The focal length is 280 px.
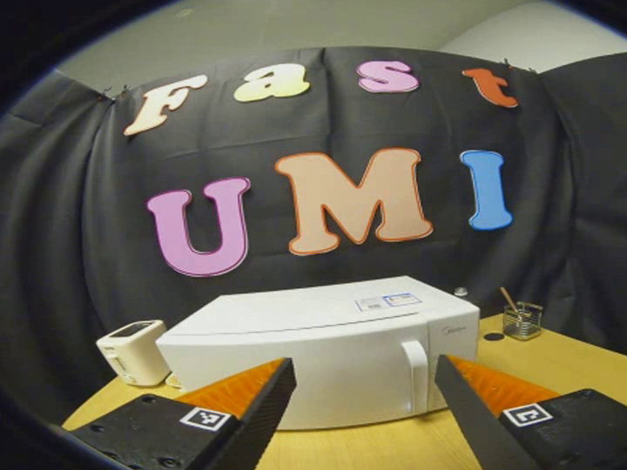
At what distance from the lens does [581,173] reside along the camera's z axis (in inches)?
23.77

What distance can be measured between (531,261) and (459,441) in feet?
2.272

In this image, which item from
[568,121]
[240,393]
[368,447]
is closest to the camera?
[240,393]

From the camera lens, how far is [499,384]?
87mm

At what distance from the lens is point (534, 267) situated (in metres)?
0.670

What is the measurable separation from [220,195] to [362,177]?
35.9 cm

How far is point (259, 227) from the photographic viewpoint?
0.659 metres

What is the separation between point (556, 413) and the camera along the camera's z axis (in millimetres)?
46

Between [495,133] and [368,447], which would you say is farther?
[495,133]

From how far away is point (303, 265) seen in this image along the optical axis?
2.142ft

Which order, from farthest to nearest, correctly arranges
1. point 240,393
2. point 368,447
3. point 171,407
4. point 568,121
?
point 568,121 > point 368,447 > point 240,393 > point 171,407

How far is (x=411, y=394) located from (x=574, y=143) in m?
1.053

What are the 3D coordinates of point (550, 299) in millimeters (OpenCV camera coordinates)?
(806, 242, 672)

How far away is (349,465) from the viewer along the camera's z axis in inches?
9.47

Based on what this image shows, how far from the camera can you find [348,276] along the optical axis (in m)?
0.654

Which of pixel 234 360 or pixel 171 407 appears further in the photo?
pixel 234 360

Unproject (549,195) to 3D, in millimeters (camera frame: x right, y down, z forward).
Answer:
(756, -172, 657)

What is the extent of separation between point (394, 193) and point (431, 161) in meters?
0.163

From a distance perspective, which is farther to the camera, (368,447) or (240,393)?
(368,447)

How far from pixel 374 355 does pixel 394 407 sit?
118 mm

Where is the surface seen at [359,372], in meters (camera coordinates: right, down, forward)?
(0.051, 0.195, 0.303)

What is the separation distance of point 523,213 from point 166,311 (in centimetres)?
108.8

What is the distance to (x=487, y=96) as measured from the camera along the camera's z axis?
69.6cm
